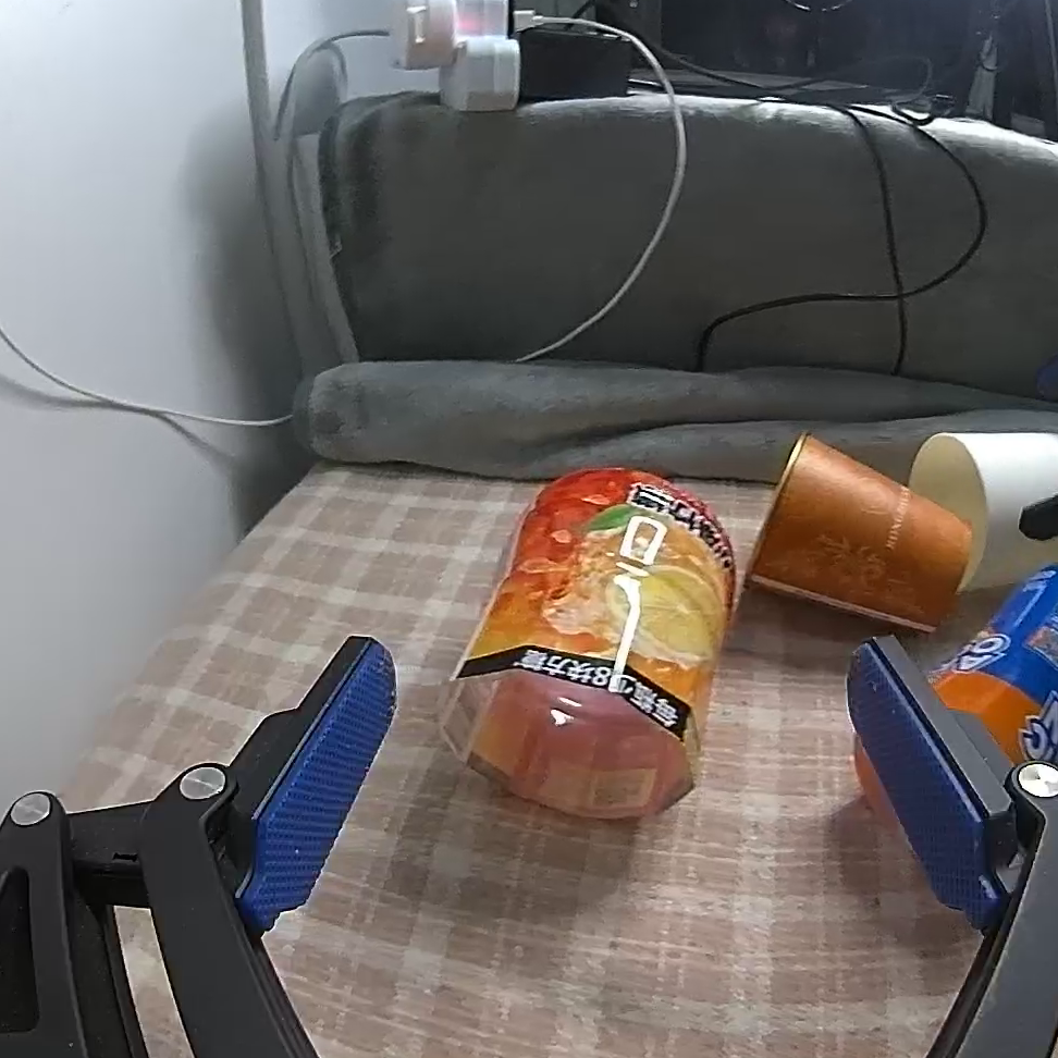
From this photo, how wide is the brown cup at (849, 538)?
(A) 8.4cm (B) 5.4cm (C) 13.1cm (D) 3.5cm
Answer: B
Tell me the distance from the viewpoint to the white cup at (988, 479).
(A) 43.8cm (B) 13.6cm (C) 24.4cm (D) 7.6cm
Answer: C
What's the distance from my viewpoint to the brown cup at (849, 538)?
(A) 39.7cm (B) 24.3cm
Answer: B
